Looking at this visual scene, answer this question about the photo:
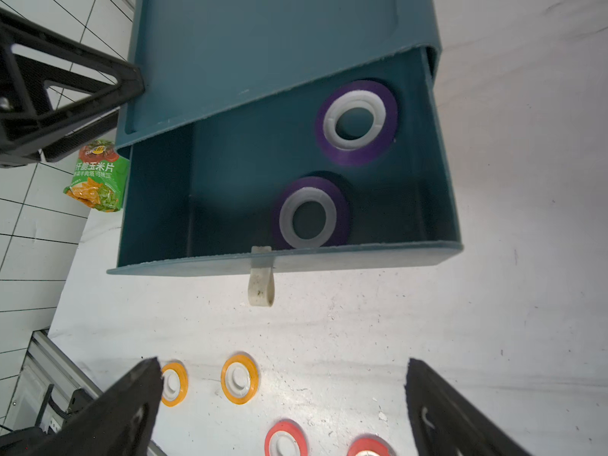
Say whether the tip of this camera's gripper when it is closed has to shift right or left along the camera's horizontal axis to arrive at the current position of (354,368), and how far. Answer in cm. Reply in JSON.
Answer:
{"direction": "right", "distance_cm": 6.3}

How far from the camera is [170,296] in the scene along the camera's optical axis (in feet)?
1.315

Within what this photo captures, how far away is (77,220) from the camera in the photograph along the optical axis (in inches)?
21.53

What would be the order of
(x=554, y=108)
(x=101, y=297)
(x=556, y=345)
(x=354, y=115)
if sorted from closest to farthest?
1. (x=354, y=115)
2. (x=556, y=345)
3. (x=554, y=108)
4. (x=101, y=297)

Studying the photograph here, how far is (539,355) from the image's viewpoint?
248 mm

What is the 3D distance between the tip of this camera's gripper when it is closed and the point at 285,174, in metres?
0.146

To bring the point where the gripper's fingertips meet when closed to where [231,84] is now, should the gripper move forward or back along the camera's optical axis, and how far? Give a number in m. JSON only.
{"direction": "forward", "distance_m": 0.050}

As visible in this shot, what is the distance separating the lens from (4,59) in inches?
4.62

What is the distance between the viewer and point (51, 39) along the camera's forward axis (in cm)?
12.5

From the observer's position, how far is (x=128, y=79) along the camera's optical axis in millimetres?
162

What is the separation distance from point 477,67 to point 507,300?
24.5cm

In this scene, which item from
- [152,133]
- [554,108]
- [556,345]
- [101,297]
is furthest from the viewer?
[101,297]

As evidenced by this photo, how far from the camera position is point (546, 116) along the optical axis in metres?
0.283

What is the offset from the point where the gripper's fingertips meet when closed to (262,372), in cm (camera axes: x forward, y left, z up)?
(23.2, 4.7, -12.3)

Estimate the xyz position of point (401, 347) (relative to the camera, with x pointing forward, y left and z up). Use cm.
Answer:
(28.3, -10.2, -11.9)

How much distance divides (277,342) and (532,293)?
271 mm

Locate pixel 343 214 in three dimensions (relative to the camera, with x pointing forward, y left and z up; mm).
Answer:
(181, -27, 9)

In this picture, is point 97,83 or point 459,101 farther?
point 459,101

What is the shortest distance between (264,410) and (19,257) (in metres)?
0.568

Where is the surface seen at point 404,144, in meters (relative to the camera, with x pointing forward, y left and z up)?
(0.184, -0.069, 0.054)

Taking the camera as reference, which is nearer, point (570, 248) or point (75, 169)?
point (570, 248)

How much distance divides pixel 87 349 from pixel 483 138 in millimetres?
692

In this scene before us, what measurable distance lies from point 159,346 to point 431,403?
16.82 inches

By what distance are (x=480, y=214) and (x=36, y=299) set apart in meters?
0.808

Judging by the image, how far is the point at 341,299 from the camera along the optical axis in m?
0.313

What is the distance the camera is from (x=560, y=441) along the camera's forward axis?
0.233m

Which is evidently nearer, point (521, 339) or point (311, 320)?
point (521, 339)
